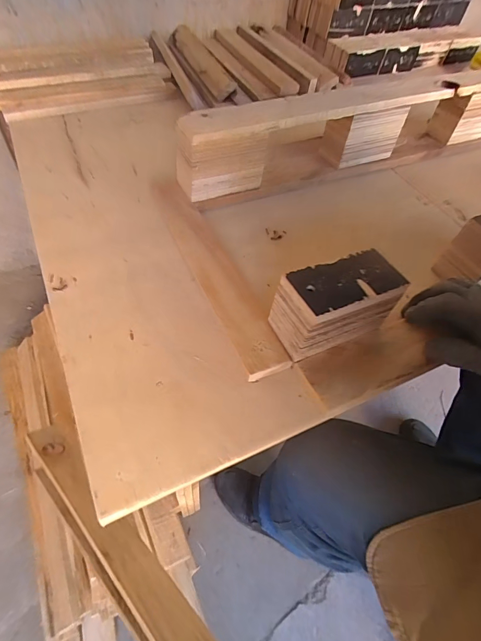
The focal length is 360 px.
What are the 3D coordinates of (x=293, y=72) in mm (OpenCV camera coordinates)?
(114, -551, 791)

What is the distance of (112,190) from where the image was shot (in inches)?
21.17

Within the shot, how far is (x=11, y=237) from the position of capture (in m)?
1.06

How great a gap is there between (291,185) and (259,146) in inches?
4.29

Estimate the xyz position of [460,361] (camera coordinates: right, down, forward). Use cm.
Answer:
(23.4, 4.3, 39.9)

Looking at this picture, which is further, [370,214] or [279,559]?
[279,559]

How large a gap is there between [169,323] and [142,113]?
49.4cm

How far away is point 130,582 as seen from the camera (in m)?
0.49

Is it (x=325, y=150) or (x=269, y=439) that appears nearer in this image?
(x=269, y=439)

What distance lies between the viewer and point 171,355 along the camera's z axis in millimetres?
390

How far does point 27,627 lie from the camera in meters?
0.68

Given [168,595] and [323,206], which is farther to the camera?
[323,206]

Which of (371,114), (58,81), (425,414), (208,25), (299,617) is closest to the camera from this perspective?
(371,114)

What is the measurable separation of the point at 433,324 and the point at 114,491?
0.37 metres

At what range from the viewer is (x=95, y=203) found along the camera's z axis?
0.52 m

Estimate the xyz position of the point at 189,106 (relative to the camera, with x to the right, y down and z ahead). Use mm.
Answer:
(-104, -430, 701)

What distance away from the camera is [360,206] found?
0.61 metres

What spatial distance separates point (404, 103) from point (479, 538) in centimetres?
62.1

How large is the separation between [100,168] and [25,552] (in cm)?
80.7

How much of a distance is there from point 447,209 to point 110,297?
1.863 feet

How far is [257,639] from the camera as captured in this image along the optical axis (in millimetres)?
731

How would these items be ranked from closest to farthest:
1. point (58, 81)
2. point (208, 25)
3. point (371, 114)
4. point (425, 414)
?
1. point (371, 114)
2. point (58, 81)
3. point (208, 25)
4. point (425, 414)

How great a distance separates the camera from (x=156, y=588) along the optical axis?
1.605 ft
